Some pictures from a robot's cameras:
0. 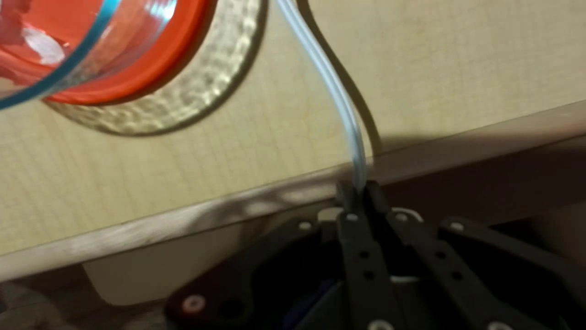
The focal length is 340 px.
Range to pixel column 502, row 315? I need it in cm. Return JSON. {"estimate_cm": 7.3}
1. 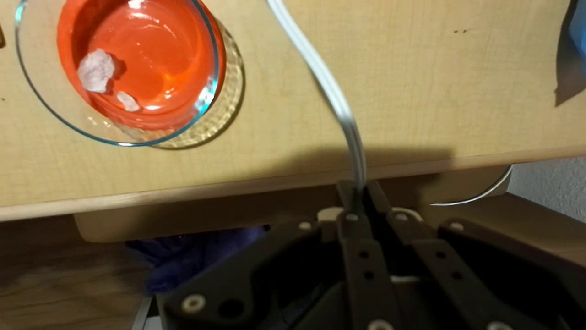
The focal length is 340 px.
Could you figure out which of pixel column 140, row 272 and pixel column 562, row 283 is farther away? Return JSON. {"estimate": "pixel column 140, row 272"}
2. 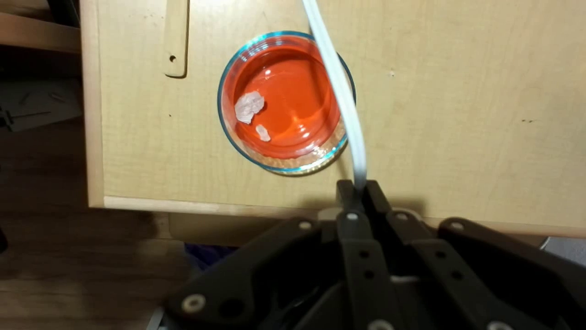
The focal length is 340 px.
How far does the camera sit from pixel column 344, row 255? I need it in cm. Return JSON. {"estimate_cm": 9.8}
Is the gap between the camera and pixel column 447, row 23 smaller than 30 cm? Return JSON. {"estimate": false}
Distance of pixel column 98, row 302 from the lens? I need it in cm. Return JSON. {"estimate_cm": 138.5}
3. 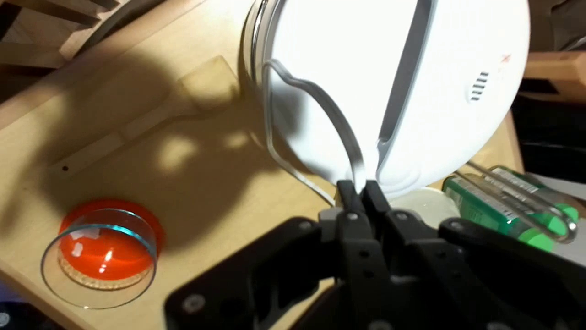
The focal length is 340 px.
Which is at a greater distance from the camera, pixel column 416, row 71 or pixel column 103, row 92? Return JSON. {"estimate": "pixel column 103, row 92"}
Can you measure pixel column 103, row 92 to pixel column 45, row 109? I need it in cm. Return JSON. {"estimate_cm": 8.0}
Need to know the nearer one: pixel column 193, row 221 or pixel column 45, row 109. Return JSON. {"estimate": "pixel column 45, row 109"}
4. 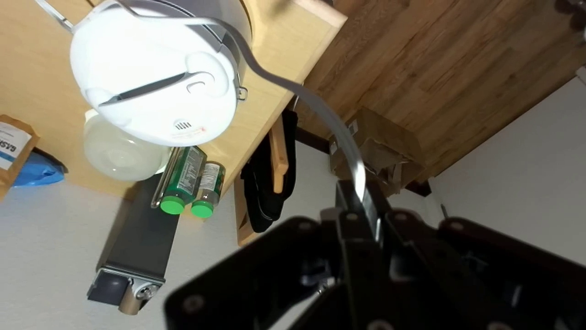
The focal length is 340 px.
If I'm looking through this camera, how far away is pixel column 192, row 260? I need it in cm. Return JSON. {"estimate_cm": 110.6}
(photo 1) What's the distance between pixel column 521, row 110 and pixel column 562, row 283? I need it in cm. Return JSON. {"estimate_cm": 46.7}
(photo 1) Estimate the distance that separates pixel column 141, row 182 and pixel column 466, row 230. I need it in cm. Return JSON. {"estimate_cm": 35.6}
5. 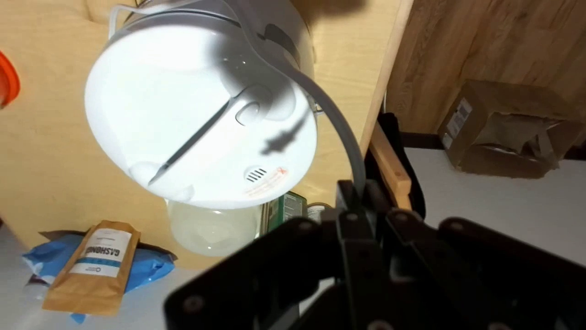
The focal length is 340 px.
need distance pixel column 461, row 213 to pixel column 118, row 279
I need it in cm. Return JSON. {"estimate_cm": 122.3}
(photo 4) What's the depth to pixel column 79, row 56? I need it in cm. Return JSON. {"estimate_cm": 49.2}
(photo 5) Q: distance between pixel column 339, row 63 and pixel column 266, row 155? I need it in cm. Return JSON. {"estimate_cm": 27.7}
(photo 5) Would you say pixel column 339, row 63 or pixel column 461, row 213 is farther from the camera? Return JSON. {"estimate": "pixel column 461, row 213"}
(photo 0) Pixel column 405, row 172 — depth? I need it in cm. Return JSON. {"estimate_cm": 20.5}
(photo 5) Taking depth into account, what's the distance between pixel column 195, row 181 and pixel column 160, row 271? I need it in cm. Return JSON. {"estimate_cm": 64.3}
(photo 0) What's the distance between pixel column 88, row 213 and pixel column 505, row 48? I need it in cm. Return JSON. {"estimate_cm": 26.7}
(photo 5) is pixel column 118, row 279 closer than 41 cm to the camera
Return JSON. {"estimate": false}
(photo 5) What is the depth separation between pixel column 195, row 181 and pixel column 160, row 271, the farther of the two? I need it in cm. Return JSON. {"estimate_cm": 52.2}
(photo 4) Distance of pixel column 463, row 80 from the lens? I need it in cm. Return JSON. {"estimate_cm": 173.7}
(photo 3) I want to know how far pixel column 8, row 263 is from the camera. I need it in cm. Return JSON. {"estimate_cm": 53.4}
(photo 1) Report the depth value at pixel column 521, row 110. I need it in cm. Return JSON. {"estimate_cm": 47.5}
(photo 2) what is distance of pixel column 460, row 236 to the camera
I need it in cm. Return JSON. {"estimate_cm": 11.5}
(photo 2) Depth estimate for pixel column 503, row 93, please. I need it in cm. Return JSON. {"estimate_cm": 49.2}
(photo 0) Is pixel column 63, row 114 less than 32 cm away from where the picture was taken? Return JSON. {"estimate": true}
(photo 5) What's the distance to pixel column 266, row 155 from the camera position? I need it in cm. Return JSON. {"estimate_cm": 40.1}
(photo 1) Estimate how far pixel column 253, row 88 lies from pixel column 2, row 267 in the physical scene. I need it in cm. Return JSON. {"estimate_cm": 141.4}
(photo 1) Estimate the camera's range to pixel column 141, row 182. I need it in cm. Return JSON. {"estimate_cm": 38.4}
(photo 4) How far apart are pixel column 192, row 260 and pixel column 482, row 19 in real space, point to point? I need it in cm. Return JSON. {"estimate_cm": 157.7}
